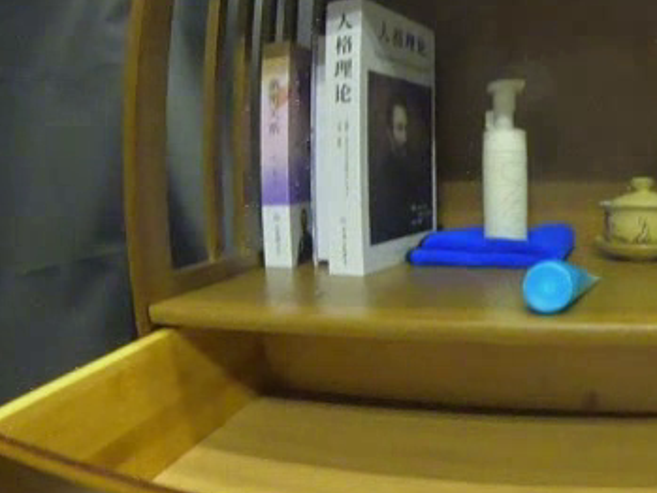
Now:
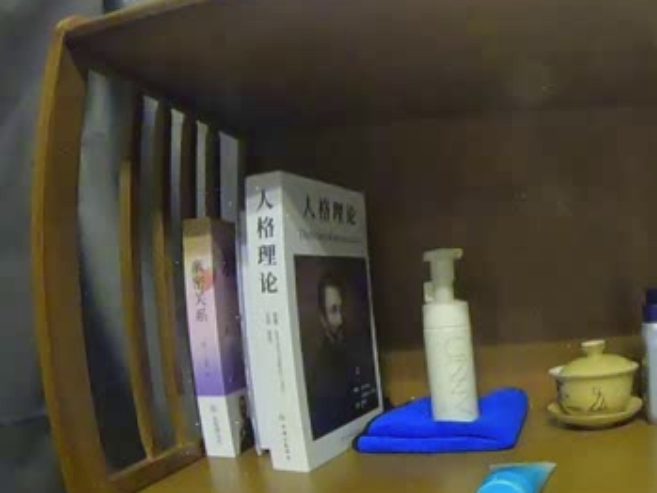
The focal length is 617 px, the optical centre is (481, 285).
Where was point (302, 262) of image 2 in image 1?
[374, 78]
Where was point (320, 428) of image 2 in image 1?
[378, 235]
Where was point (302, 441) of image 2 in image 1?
[359, 245]
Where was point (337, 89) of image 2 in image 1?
out of view
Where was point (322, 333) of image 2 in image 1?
[388, 147]
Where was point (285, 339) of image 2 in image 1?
[353, 146]
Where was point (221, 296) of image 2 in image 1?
[294, 113]
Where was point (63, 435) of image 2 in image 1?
[136, 238]
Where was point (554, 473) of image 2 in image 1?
[599, 283]
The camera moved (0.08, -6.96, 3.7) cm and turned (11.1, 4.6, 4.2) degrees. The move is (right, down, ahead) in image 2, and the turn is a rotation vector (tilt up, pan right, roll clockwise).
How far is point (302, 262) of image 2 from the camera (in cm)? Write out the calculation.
In image 1: (374, 78)
Lens distortion: too large to triangulate
Depth by eye ≈ 47.5 cm
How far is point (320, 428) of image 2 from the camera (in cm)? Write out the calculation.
In image 1: (378, 235)
Lens distortion: too large to triangulate
Depth by eye ≈ 47.4 cm
